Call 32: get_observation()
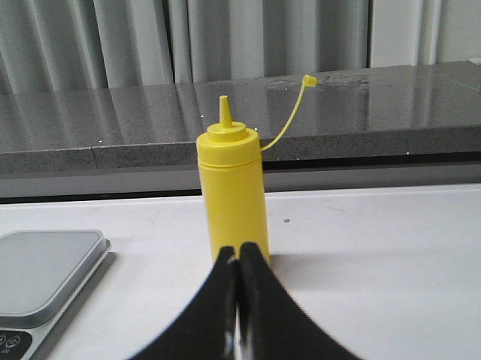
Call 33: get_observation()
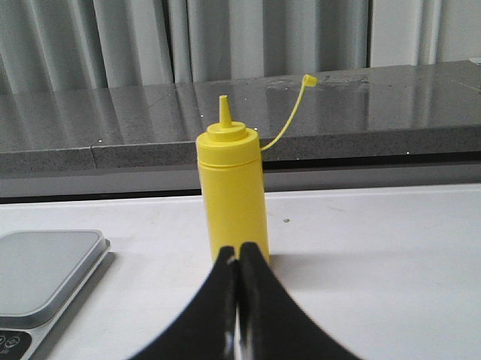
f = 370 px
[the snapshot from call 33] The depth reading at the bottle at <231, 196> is 345mm.
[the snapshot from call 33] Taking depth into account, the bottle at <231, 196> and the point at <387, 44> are 943mm apart.
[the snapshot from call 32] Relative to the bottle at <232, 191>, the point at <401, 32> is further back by 718mm.
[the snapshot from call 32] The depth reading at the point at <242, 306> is 98mm.
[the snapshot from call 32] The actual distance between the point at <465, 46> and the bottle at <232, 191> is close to 1045mm.
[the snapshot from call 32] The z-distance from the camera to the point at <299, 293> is 381mm.
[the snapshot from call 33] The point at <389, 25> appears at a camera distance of 1058mm.
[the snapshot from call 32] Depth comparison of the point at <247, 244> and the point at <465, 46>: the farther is the point at <465, 46>.
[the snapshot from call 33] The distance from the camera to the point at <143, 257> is 467mm.
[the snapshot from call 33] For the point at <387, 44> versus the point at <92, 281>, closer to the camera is the point at <92, 281>.
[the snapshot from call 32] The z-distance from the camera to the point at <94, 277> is 440mm.
